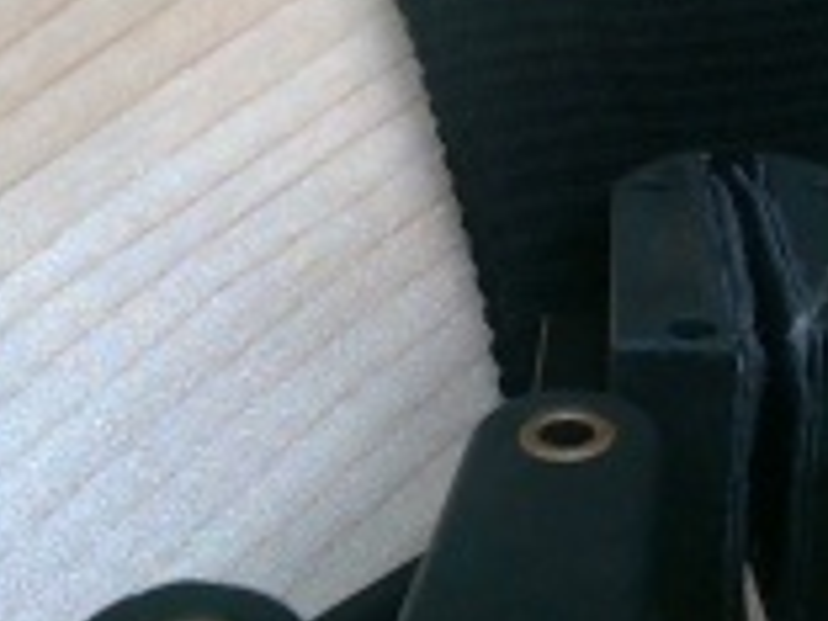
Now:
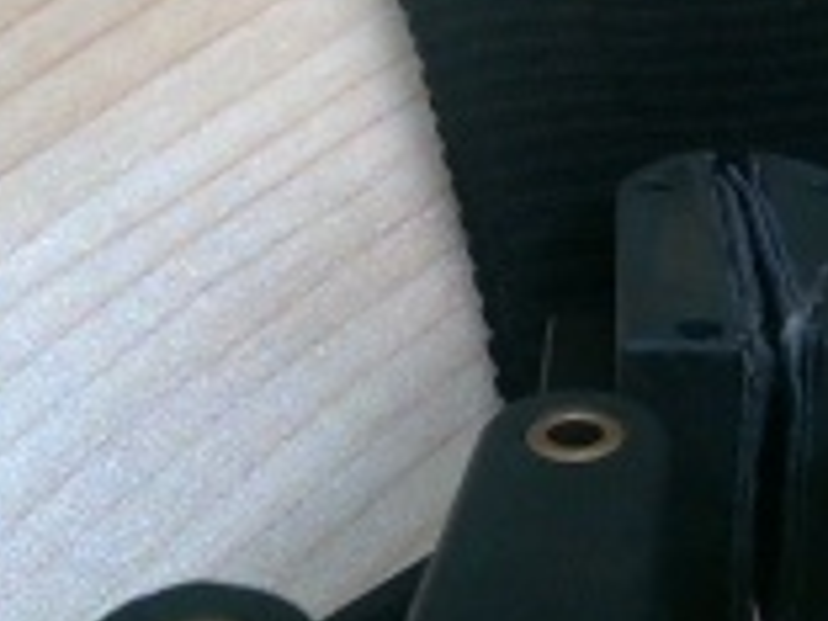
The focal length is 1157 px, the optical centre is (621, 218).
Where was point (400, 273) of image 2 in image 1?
[412, 269]
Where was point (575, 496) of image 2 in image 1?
on the gripper
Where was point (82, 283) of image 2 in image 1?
[99, 286]
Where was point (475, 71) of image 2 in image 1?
[481, 68]
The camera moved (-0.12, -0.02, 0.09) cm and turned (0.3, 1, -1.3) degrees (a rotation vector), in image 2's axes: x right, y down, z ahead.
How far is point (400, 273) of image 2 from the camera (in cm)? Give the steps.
In image 1: (412, 269)
Lens distortion: small
Corrected for the turn = (412, 269) rotated by (-0.3, -1, 1.3) degrees = (390, 270)
Shift in x = 390 − 400 = -10 px
Pixels from centre = 390 − 621 = -231 px
Depth = (focal length × move right − pixels from centre × move ahead) / shift = (1157 × (-0.12) − (-231) × 0.09) / (-10) = (-138.84 − (-20.79)) / (-10) = -118.05 / (-10) = 11.8 cm
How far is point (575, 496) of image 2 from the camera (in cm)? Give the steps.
In image 1: it moves with the camera, so can't triangulate
Depth ≈ 6.1 cm
